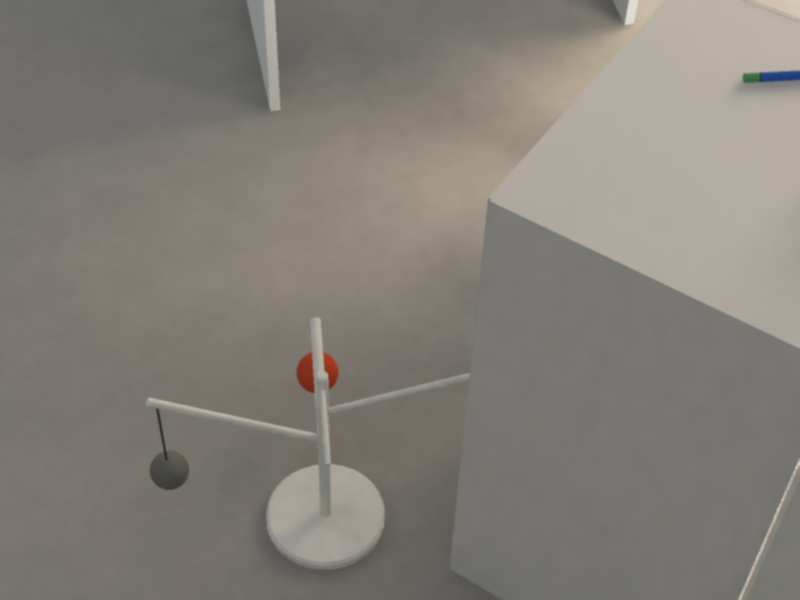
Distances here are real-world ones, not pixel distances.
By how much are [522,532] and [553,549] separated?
0.034 m

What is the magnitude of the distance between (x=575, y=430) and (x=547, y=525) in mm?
160

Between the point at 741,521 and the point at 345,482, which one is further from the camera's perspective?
the point at 345,482

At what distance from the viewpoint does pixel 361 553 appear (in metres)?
1.453

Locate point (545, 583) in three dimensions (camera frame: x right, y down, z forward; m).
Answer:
(0.145, 0.282, 1.361)

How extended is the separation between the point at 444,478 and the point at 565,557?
0.828 feet

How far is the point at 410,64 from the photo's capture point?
2001mm

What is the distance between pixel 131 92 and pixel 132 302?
396 millimetres

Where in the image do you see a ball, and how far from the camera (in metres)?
[169,470], 1.376 metres

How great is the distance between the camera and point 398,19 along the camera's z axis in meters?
2.070

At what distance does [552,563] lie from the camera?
1329 mm

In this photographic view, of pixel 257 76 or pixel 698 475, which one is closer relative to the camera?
pixel 698 475

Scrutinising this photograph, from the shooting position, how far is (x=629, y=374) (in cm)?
107.7

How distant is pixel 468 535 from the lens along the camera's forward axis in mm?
1388

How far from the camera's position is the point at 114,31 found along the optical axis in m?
2.034

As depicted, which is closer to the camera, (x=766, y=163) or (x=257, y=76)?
(x=766, y=163)

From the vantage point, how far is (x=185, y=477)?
138.9 cm

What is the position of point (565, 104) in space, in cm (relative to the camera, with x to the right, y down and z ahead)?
(23.6, -27.8, 195.2)
